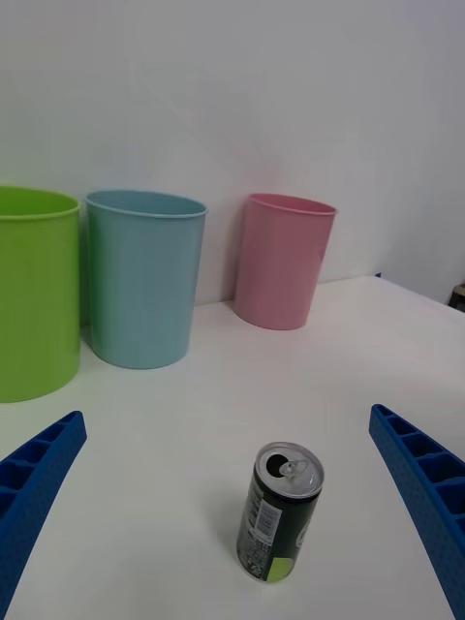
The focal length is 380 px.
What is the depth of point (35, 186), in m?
0.510
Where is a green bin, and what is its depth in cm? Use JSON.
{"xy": [34, 290], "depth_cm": 40.8}
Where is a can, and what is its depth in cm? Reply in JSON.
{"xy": [279, 510], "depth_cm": 26.9}
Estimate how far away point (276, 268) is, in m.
0.667
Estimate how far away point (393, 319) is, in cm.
83.1
